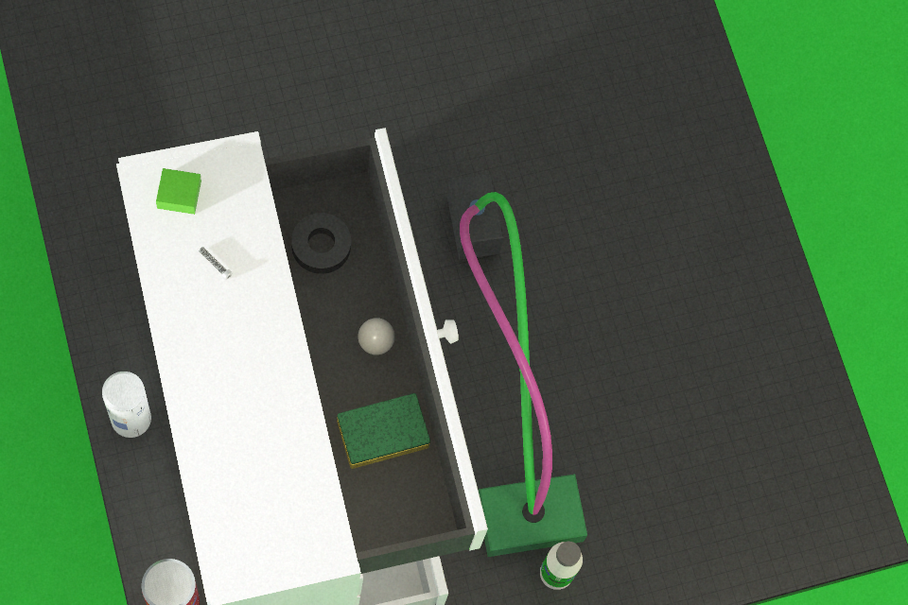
Between the surface at (236, 333) and the block near (178, 191), the distance is 0.2 m.
The z-distance from the camera to the block near (178, 191) is 2.2 m.
The camera sees the surface at (770, 163) at a depth of 2.8 m.
Measured from the camera, the sponge near (383, 430) is 2.2 m away.
Of the surface at (866, 107) and the surface at (168, 592), the one sitting further away is the surface at (866, 107).
Between the surface at (236, 333) and the surface at (463, 195), the greater distance from the camera belongs to the surface at (463, 195).
